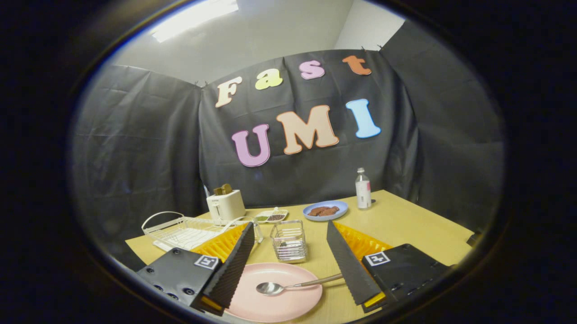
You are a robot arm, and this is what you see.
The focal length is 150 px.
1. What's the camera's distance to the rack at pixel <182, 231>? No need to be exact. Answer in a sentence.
It's roughly 18 inches from the lens.
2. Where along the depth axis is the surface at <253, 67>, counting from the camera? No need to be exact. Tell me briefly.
40 inches.
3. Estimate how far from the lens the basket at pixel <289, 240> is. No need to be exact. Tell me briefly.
Roughly 12 inches.
